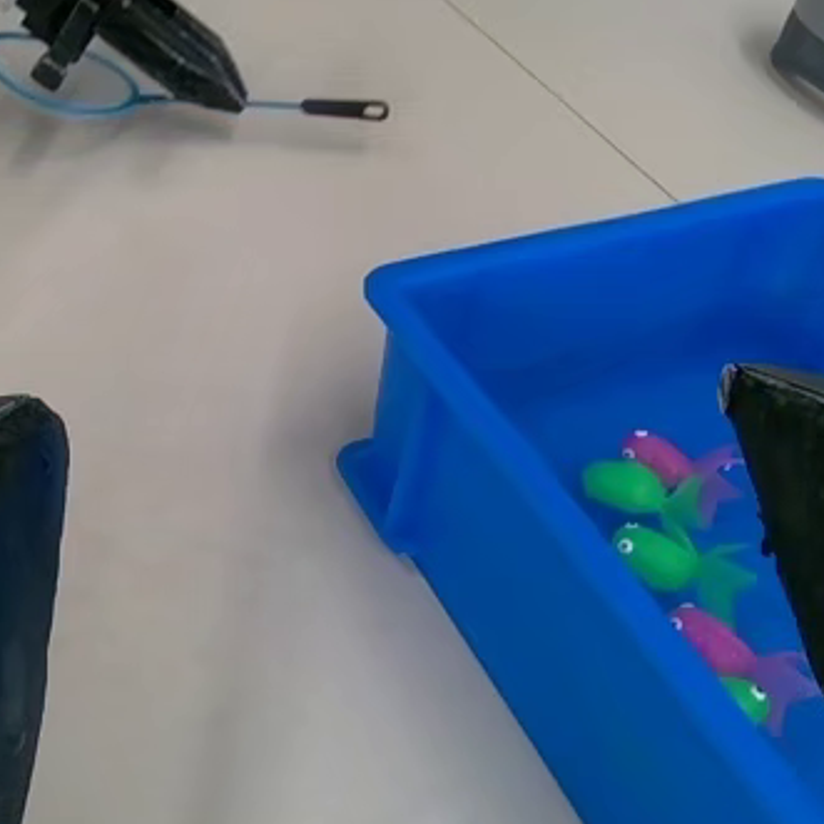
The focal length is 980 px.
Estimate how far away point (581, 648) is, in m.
0.225
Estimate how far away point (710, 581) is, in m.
0.284
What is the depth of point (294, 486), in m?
0.309
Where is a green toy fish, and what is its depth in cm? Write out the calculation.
Position in the image: (663, 563)
Opposite edges: (621, 530), (742, 589)
Apparent size = sqrt((742 - 621)^2 + (589 - 530)^2) = 135 px
True size ≈ 4.0 cm
Depth = focal length * true size / apparent size = 980 * 4.0 / 135 = 29.0 cm
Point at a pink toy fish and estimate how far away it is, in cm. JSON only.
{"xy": [720, 638], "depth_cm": 26.5}
